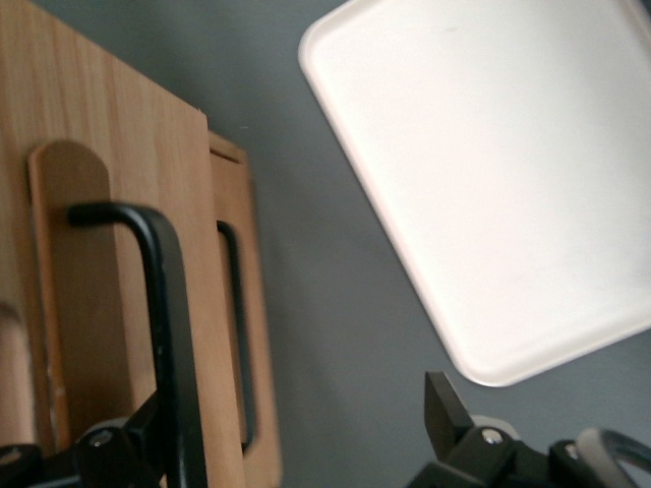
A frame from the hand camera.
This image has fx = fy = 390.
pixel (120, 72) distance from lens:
176 mm
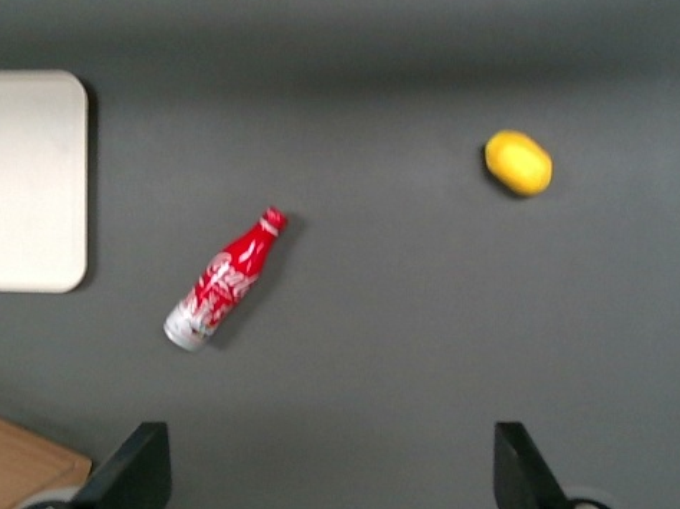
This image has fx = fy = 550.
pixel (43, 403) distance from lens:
699 mm
